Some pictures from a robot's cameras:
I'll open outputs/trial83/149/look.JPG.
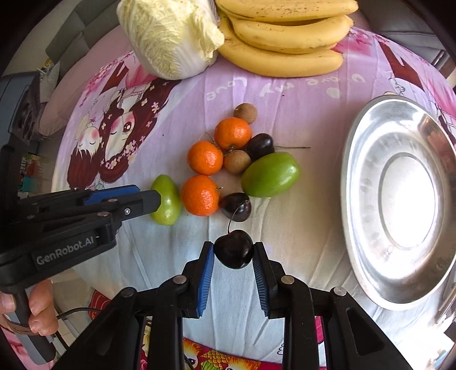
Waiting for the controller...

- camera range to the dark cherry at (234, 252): 11.4 centimetres
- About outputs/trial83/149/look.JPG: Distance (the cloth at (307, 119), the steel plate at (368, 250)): 15.0 centimetres
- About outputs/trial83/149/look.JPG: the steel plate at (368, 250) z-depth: 13.1 centimetres
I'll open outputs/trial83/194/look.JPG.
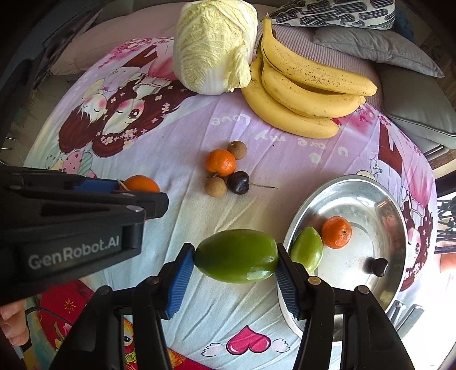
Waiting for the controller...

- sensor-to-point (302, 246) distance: 17.4 centimetres
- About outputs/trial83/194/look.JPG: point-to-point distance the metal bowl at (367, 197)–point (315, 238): 12.1 centimetres
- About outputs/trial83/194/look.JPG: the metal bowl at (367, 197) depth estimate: 20.1 centimetres
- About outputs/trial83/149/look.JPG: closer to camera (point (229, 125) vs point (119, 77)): point (229, 125)
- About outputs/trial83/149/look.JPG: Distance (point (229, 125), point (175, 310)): 14.8 centimetres
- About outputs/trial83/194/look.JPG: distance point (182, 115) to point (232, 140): 9.1 centimetres
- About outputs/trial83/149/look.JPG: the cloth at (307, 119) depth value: 16.0 centimetres
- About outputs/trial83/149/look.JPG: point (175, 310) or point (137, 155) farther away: point (137, 155)
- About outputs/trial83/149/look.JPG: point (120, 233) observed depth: 21.4 centimetres
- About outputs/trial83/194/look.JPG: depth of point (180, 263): 9.2 centimetres
